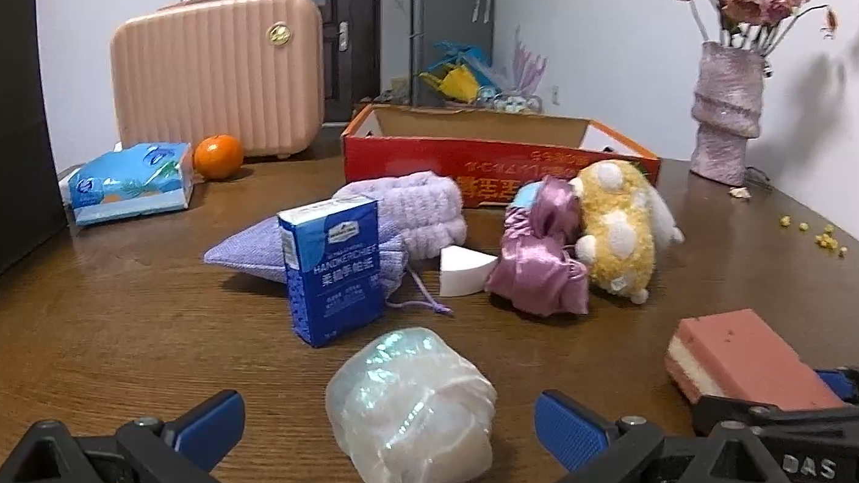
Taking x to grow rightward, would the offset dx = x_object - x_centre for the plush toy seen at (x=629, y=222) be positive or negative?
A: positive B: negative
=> A
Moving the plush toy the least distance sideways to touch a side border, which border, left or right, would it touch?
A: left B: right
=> B
